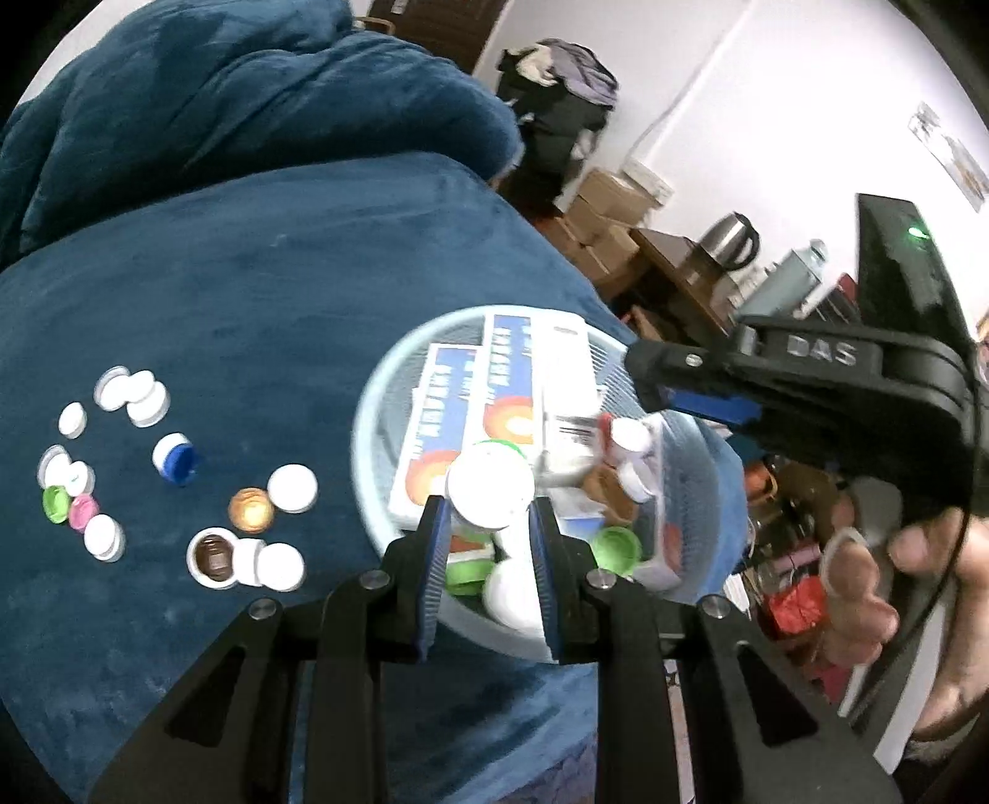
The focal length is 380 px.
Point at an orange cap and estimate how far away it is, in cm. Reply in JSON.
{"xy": [251, 508], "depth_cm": 20.3}
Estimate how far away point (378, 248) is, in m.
0.39
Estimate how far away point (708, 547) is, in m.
0.22
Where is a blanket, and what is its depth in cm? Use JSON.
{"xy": [248, 277], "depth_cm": 31.2}
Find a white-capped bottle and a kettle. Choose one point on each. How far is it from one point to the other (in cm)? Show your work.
White-capped bottle: at (490, 492), depth: about 12.1 cm
Kettle: at (733, 237), depth: about 98.0 cm
Offset in the image plane: about 99.8 cm
Depth offset = 98.0 - 12.1 = 85.9 cm
Distance = sqrt(offset in the image plane^2 + depth offset^2) = sqrt(99.8^2 + 85.9^2) = 131.7 cm
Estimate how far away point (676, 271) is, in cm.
90.1
